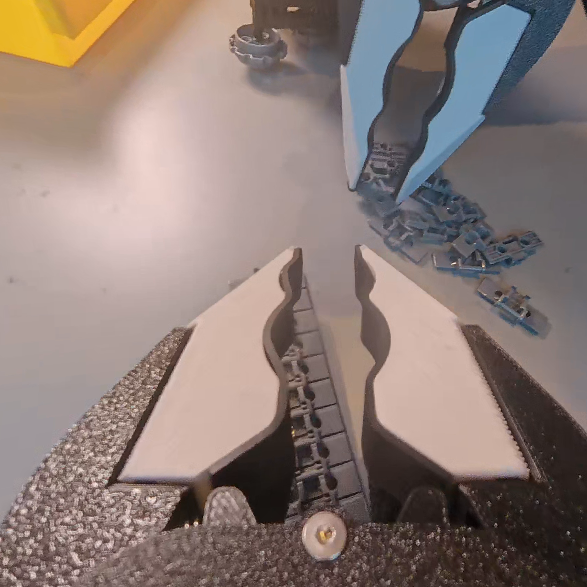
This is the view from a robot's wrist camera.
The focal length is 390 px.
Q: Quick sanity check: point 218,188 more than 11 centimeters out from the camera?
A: yes
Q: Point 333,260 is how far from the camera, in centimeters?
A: Approximately 20.9 centimeters.
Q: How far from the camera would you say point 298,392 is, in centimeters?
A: The depth is 17.3 centimeters.
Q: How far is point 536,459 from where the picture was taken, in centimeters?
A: 6.2 centimeters.
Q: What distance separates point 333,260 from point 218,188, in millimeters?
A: About 82 millimeters apart.
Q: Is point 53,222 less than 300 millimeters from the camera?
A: yes
